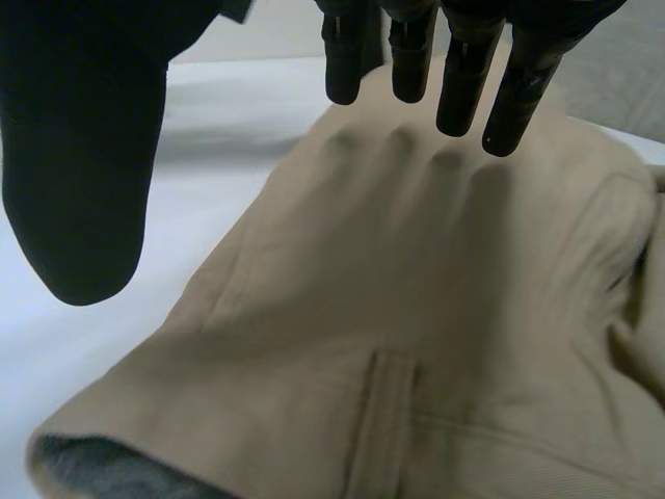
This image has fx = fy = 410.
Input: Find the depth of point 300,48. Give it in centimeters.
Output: about 80.3 cm
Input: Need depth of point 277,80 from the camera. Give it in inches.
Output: about 26.2 in
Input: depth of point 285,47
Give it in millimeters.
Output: about 777 mm
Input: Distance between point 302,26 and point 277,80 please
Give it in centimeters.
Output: about 19.8 cm
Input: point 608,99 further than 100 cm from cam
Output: no
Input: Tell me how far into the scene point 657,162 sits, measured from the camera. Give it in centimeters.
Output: about 51.6 cm
